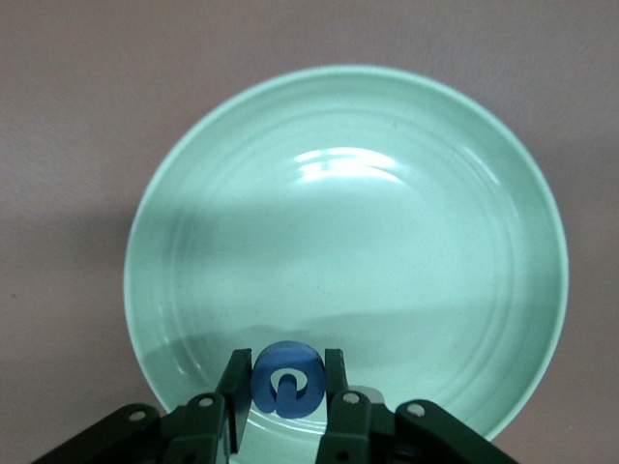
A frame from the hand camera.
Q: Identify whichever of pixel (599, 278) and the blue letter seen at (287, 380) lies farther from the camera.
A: pixel (599, 278)
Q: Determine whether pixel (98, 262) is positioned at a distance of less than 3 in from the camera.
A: Nope.
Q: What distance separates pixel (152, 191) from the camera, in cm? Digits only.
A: 15.7
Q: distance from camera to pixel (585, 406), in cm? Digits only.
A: 20.3
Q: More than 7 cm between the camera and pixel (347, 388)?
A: Yep.
